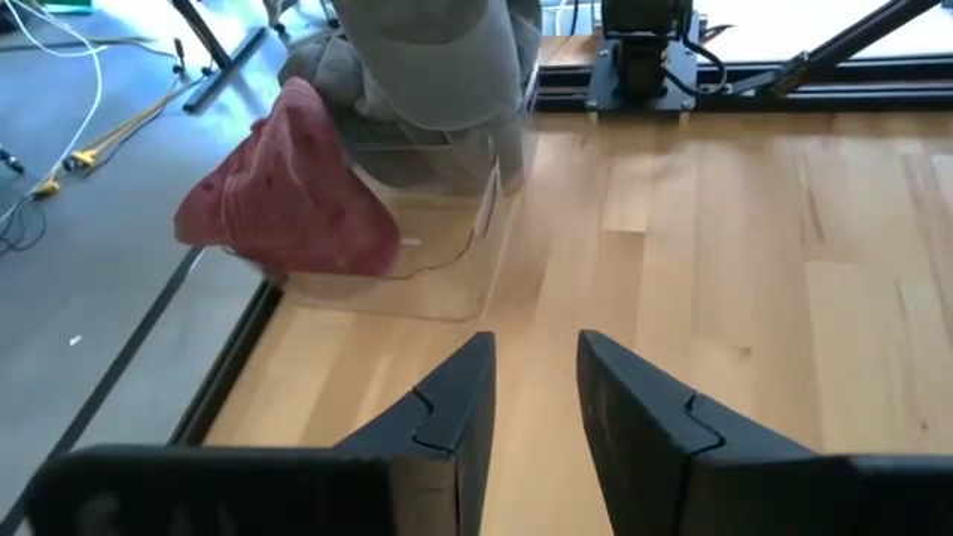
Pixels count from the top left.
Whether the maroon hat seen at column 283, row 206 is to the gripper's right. No
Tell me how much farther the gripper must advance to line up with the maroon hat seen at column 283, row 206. Around 33.2 centimeters
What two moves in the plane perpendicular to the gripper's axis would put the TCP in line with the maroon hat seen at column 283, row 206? Left: 19.0 centimeters, down: 3.7 centimeters
